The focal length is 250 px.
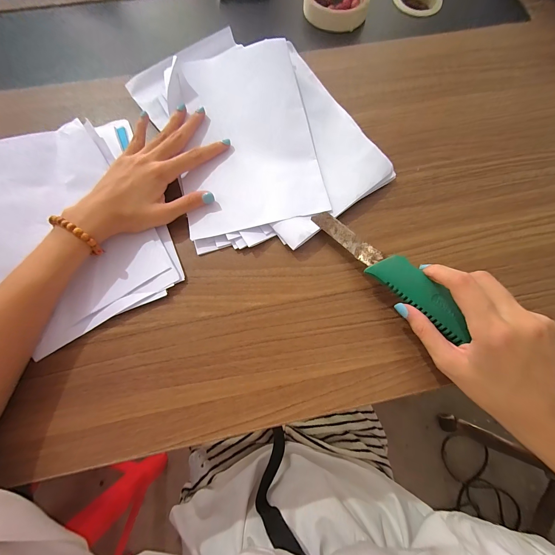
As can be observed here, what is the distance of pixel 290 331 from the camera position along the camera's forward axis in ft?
0.786

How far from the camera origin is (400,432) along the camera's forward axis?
0.887m

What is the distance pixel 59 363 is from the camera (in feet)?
0.749

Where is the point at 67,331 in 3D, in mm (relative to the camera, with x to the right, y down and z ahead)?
(-194, 50, 232)

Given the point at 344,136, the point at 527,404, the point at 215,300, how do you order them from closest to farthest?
the point at 527,404
the point at 215,300
the point at 344,136

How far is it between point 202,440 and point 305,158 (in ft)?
0.950

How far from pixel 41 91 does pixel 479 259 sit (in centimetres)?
54.8

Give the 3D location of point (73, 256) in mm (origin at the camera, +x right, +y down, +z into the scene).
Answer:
(-183, -19, 226)

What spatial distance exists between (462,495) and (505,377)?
1.045m

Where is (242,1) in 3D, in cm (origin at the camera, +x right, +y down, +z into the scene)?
(-5.1, -40.0, 36.4)

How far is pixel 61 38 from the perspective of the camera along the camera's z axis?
0.398m

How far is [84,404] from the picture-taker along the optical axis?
222 mm

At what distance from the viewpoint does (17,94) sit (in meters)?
0.309

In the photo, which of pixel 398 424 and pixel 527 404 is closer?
pixel 527 404

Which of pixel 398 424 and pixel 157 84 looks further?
pixel 398 424

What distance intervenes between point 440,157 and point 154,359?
0.376 m

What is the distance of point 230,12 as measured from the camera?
37.1 centimetres

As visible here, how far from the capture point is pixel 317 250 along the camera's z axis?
0.859ft

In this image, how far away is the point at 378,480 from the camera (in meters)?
0.364

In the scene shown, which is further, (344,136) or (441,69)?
(441,69)

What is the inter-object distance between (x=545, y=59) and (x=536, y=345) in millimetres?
413

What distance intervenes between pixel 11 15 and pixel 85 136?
0.955 feet

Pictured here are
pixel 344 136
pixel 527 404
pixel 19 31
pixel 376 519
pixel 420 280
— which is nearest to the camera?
pixel 527 404
